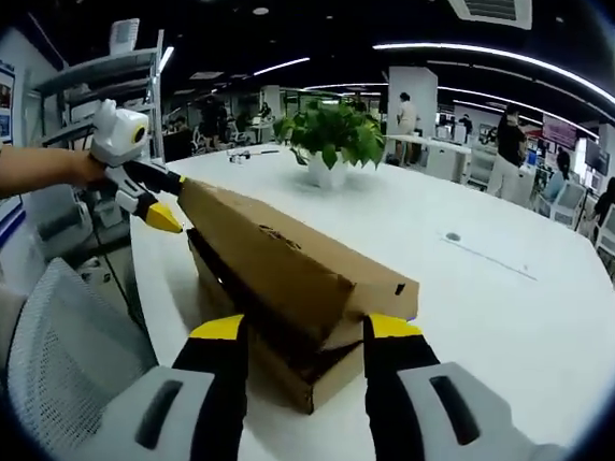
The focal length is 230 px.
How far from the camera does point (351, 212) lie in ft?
1.942

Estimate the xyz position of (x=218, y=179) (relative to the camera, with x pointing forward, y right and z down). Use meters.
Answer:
(0.882, -0.371, -0.209)

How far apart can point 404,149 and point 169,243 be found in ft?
14.867

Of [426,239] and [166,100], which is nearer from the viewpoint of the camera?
[426,239]

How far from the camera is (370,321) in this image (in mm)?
100

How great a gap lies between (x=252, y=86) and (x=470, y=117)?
6.252 metres

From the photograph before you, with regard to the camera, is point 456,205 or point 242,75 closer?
point 456,205

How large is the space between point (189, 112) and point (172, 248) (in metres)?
6.242

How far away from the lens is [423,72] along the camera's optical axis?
4045mm

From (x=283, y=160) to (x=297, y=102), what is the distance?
5417 millimetres

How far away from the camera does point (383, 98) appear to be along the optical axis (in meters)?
5.065

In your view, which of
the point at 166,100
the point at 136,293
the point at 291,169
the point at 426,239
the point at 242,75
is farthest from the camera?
the point at 242,75

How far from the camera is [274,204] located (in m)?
0.639

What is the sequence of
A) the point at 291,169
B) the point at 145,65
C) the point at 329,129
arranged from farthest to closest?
the point at 145,65, the point at 291,169, the point at 329,129

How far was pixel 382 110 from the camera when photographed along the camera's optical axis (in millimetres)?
5168

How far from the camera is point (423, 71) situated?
402.6 cm

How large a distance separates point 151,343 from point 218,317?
11.3 cm

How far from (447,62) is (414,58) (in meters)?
0.834

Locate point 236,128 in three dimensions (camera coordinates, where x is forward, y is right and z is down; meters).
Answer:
(5.127, -1.813, -2.573)

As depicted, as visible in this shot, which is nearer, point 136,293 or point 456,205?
point 456,205

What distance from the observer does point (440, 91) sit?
4673 mm

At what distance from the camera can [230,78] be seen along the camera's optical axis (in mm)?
5064

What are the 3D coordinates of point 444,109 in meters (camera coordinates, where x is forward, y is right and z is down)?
(4.860, 3.902, -3.364)
